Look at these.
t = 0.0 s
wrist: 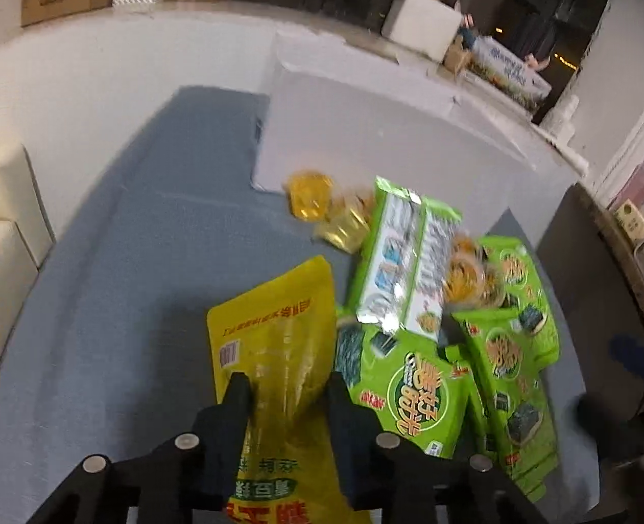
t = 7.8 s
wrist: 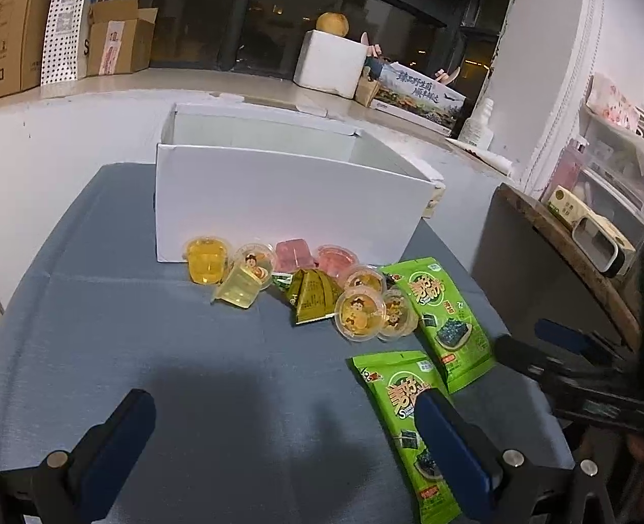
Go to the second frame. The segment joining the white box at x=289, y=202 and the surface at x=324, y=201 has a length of 3.5 cm.
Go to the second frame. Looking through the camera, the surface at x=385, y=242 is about 36.5 cm away.
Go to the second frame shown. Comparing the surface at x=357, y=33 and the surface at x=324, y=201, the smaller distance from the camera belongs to the surface at x=324, y=201.
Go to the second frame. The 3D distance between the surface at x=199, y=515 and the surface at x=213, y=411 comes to 7.2 cm.
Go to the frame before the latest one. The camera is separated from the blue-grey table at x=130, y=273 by 16.8 cm.
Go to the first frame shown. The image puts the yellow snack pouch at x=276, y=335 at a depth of 12.1 cm.
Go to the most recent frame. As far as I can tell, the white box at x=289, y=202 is 28.7 cm from the camera.
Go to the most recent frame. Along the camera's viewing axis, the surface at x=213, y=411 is 18.2 cm out.
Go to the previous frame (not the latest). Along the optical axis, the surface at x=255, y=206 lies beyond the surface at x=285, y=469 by 14.9 cm.
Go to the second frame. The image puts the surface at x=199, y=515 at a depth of 12.5 cm.
